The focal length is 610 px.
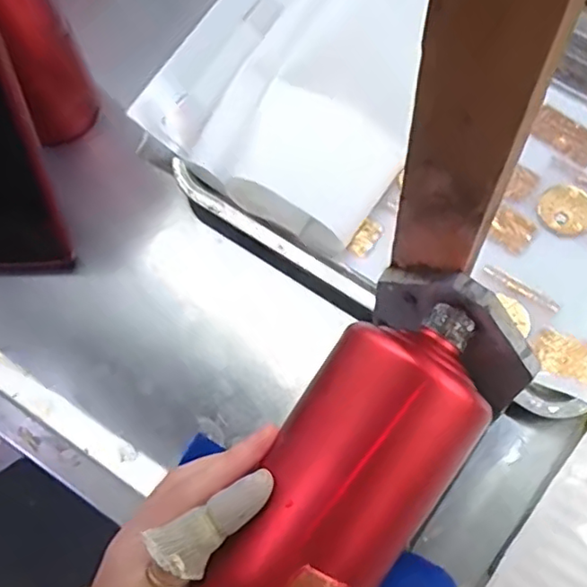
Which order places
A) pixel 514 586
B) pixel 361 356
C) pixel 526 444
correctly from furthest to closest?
1. pixel 526 444
2. pixel 514 586
3. pixel 361 356

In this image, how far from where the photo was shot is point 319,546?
267 mm

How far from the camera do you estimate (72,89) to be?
1.599 feet

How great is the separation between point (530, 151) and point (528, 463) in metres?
0.231

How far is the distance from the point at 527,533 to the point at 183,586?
0.213m

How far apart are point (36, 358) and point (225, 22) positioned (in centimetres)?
27.8

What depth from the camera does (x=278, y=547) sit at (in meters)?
0.268

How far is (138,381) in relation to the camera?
42.1cm

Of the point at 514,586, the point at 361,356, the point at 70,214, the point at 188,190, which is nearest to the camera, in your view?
the point at 361,356

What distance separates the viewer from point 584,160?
1.479 ft

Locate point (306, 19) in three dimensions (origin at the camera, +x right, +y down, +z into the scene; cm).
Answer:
(1.4, -19.4, 47.8)

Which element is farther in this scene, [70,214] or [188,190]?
[70,214]

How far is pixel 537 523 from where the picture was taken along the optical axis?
1.146 ft

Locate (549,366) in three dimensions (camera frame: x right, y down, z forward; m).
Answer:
(0.172, 0.050, 0.386)

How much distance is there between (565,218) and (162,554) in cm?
35.1

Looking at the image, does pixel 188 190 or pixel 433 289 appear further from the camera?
pixel 188 190

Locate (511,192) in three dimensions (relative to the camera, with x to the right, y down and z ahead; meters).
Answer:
(0.160, -0.070, 0.442)

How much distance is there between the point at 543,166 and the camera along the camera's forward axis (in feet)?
1.482

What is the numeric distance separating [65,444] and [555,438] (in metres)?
0.319

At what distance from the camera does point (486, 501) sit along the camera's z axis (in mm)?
367

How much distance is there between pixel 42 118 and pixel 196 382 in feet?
0.737

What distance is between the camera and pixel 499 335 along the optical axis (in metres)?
0.292

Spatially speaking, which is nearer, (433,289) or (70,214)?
(433,289)
